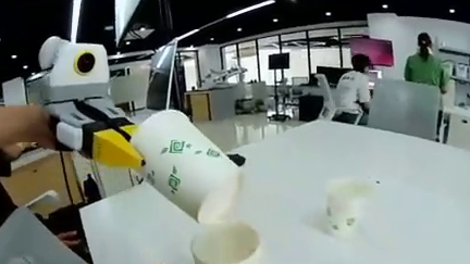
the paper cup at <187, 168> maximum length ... 107 millimeters
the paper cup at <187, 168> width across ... 54 millimeters
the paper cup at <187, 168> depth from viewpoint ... 162 millimeters
